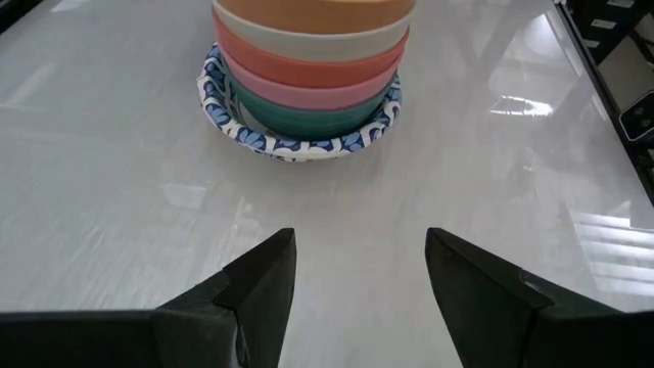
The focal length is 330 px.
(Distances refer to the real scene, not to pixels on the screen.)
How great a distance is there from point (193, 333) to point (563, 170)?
0.391 metres

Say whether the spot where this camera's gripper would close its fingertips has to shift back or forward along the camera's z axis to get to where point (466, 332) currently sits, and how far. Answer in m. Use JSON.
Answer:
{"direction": "back", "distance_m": 0.029}

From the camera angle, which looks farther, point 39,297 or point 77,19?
point 77,19

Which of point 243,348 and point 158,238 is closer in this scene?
point 243,348

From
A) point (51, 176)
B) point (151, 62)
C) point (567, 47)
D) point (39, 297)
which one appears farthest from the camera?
point (567, 47)

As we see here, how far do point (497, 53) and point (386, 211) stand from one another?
1.013 ft

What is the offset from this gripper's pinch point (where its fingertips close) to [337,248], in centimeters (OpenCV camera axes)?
(-0.4, 3.2, 15.6)

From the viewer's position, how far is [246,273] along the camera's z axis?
7.3 centimetres

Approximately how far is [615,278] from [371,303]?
0.209 meters

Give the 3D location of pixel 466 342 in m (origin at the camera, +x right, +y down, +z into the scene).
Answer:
(0.034, 0.039, 0.081)

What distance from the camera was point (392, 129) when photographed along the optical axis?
346mm

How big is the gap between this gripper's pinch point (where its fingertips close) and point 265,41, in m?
0.152

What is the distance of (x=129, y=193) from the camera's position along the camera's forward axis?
27.5 cm

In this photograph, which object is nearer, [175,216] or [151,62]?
[175,216]

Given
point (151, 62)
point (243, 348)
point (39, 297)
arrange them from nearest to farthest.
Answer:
point (243, 348)
point (39, 297)
point (151, 62)

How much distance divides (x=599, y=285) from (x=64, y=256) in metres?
0.416

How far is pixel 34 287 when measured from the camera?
22.5 cm

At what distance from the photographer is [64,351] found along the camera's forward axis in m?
0.037

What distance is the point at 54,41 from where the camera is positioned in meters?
0.367

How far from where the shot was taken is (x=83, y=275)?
9.20 inches

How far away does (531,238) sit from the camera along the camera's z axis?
28.6 centimetres

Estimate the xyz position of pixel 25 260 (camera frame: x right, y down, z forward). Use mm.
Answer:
(-219, 54, 235)

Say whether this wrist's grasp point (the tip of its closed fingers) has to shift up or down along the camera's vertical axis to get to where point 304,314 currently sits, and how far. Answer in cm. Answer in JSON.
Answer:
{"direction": "down", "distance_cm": 7.3}

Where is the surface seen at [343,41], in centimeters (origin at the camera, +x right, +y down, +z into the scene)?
(0.8, -8.9, 20.3)

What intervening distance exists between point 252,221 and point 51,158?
0.612ft

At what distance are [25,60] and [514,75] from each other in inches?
22.16

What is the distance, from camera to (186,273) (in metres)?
0.242
